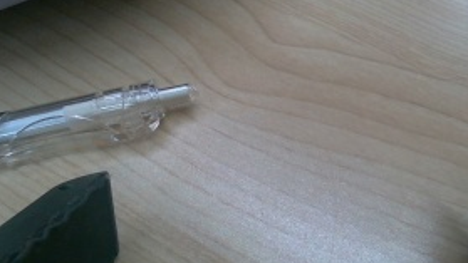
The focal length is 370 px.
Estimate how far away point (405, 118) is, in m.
0.115
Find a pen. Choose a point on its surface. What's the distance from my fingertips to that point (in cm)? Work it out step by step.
Where the fingertips would meet: pixel (289, 185), depth ≈ 11.2 cm
Pen: pixel (106, 118), depth ≈ 10.5 cm
Ahead = object depth - fingertip depth = 10.5 - 11.2 = -0.7 cm
Right of the fingertips ≈ -5.4 cm
Down from the fingertips ≈ -2.0 cm
Distance = √(ahead² + right² + down²) = √((-0.7)² + (-5.4)² + (-2.0)²) = 5.8 cm
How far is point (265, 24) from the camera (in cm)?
13.3
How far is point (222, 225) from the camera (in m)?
0.099
